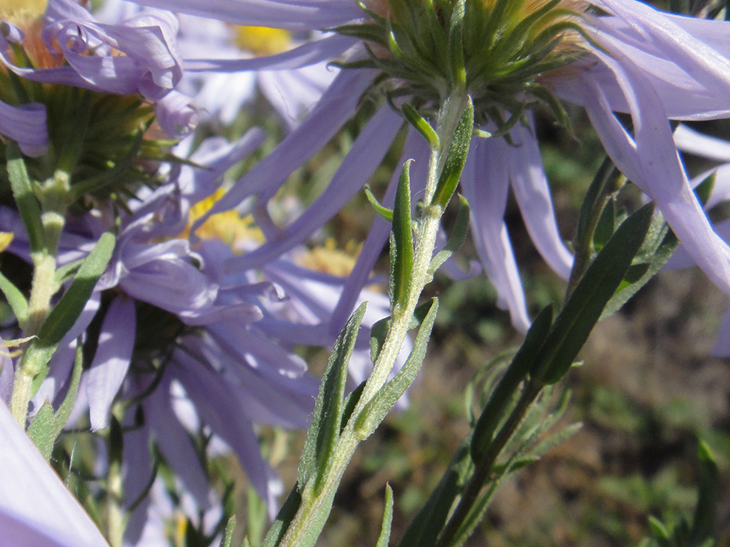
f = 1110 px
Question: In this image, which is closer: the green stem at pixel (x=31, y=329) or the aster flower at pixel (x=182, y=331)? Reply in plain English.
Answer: Of the green stem at pixel (x=31, y=329) and the aster flower at pixel (x=182, y=331), the shallower in depth is the green stem.

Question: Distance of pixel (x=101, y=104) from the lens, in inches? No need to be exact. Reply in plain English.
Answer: Pixel (x=101, y=104) lies at roughly 3 in from the camera.

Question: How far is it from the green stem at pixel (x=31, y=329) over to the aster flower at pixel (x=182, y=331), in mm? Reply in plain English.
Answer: Straight-line distance, the green stem at pixel (x=31, y=329) to the aster flower at pixel (x=182, y=331): 25 mm.

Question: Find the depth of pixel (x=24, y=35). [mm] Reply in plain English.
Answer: Pixel (x=24, y=35) appears at a camera distance of 82 mm.

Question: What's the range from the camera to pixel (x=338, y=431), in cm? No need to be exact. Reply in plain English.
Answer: Pixel (x=338, y=431) is at a depth of 6 cm.

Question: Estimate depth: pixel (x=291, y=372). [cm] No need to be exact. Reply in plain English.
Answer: Pixel (x=291, y=372) has a depth from the camera of 9 cm.

